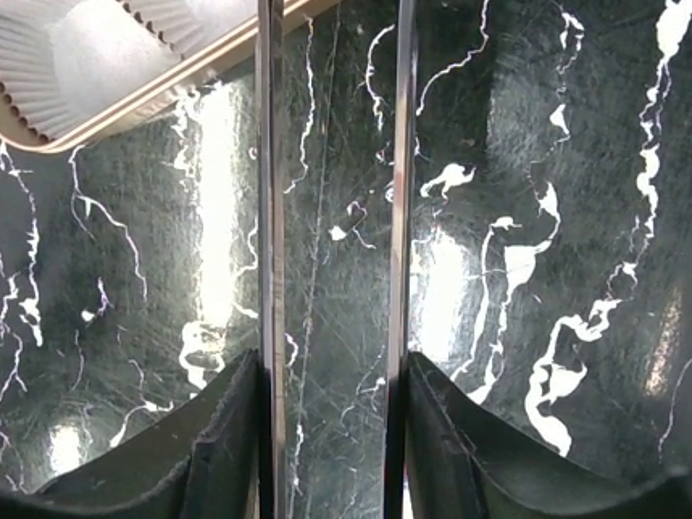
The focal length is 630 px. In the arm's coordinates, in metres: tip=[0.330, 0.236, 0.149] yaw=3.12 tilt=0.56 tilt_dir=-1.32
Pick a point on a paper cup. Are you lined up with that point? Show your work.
Paper cup: at (68, 52)
Spot straight below the gripper: (387, 228)
Error right in the image: about -0.134 m
Error up in the image: about 0.074 m
Image right, in the arm's axes = (cos(yaw), sin(yaw)) = (cos(3.12), sin(3.12)) = (-1.000, 0.022)
Image up, in the arm's axes = (-sin(yaw), cos(yaw)) = (-0.022, -1.000)
Move = error right * image right + error up * image up = -0.134 * (-1.000, 0.022) + 0.074 * (-0.022, -1.000) = (0.132, -0.077) m
Goal = tip + move = (0.330, 0.236) + (0.132, -0.077) = (0.462, 0.159) m
Distance to move = sqrt(0.132^2 + (-0.077)^2) = 0.153 m
Lined up (within 0.02 m)? 0.153 >= 0.02, so no
